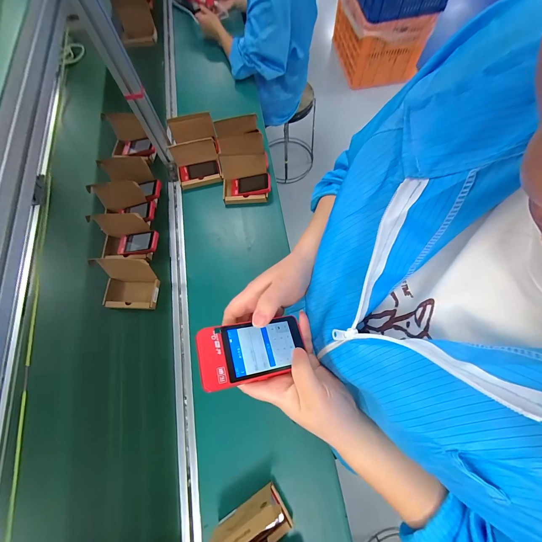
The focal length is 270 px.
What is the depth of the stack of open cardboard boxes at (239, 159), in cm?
81.6
